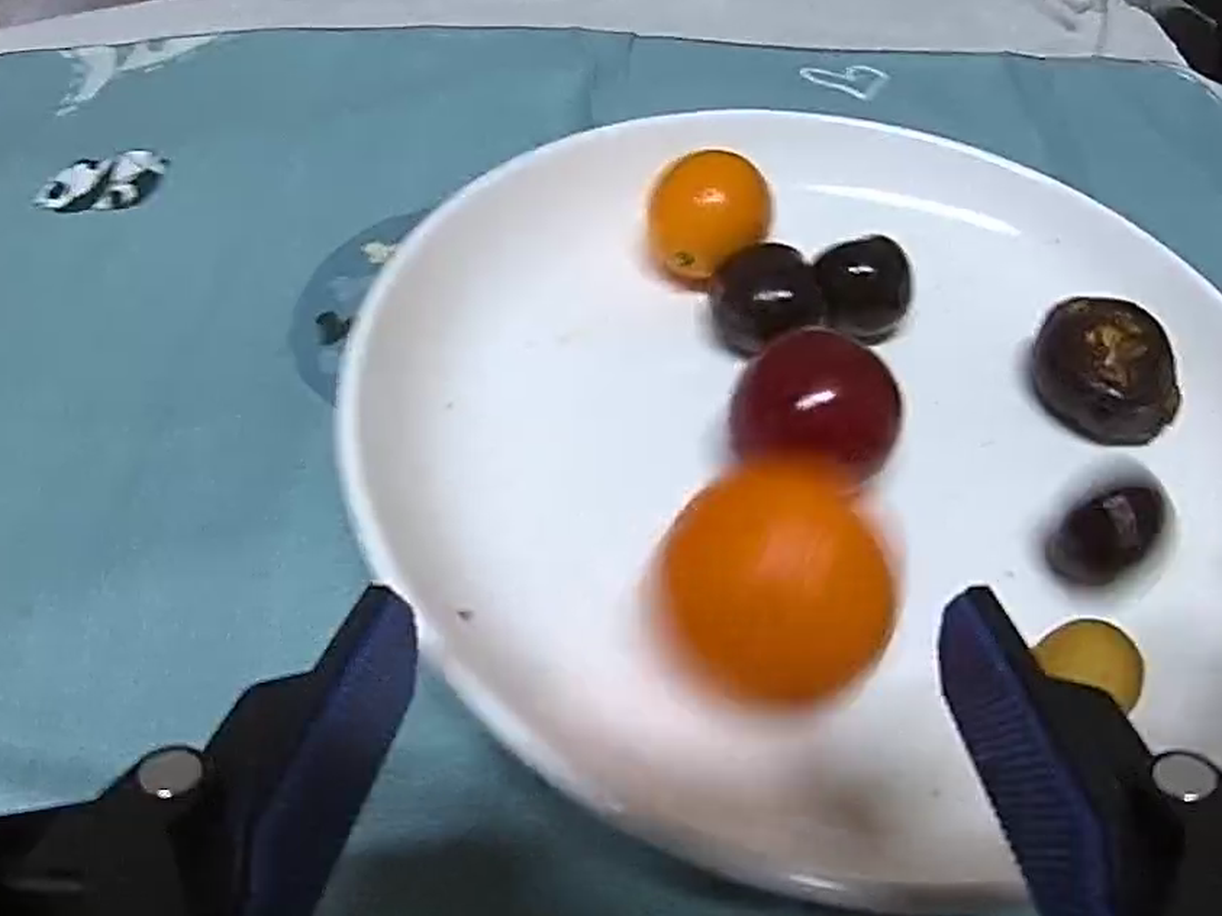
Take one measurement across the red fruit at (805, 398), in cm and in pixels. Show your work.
Real size ≈ 3.8 cm
Edge pixels: (736, 388), (902, 414)
Size in pixels = √((902 − 736)² + (414 − 388)²) = 168 px
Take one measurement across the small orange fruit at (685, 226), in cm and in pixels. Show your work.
Real size ≈ 4.1 cm
Edge pixels: (648, 259), (755, 167)
Size in pixels = √((755 − 648)² + (259 − 167)²) = 141 px
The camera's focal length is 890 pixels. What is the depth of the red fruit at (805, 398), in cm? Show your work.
Depth = focal length × real size ÷ size in pixels = 890 × 3.8 ÷ 168 = 20.1 cm
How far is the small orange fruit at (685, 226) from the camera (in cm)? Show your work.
Depth = focal length × real size ÷ size in pixels = 890 × 4.1 ÷ 141 = 25.9 cm
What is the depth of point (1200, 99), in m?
0.405
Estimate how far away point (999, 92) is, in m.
0.397
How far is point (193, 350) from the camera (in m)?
0.225
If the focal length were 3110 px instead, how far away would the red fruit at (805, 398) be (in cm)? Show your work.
Depth = focal length × real size ÷ size in pixels = 3110 × 3.8 ÷ 168 = 70.3 cm
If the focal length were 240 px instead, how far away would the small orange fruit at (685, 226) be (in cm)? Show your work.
Depth = focal length × real size ÷ size in pixels = 240 × 4.1 ÷ 141 = 7.0 cm
